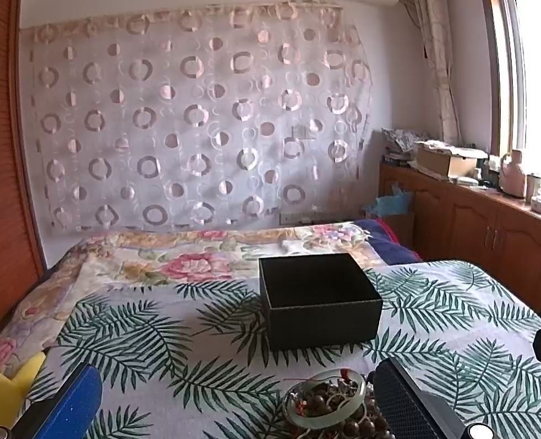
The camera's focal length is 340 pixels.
1. Which one is more distant from the lens: point x=36, y=251 or point x=132, y=64?
It would be point x=132, y=64.
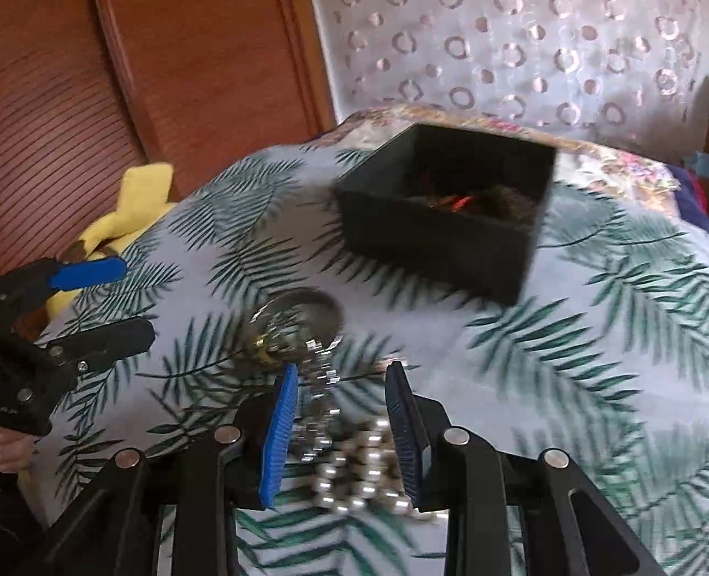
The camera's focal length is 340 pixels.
2. Which one is more distant from the lens: point x=301, y=219 or point x=254, y=517?
It would be point x=301, y=219.
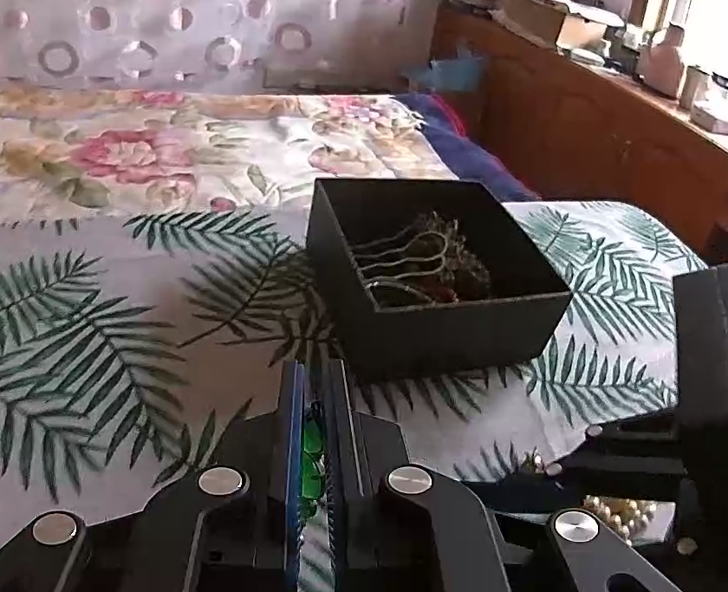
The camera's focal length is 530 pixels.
3. Which one is more distant from the lens: point x=406, y=276 or point x=100, y=299?
It would be point x=406, y=276.
